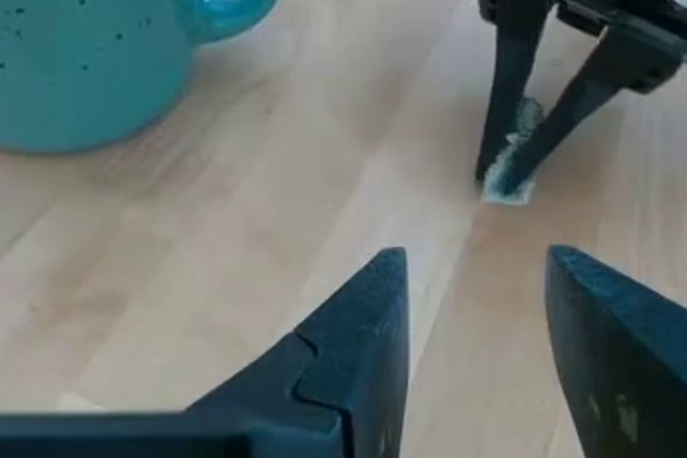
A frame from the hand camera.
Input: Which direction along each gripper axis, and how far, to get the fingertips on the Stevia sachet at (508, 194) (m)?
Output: 0.028 right, then 0.049 down, then 0.142 forward
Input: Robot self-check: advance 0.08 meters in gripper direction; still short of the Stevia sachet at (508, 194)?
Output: Yes
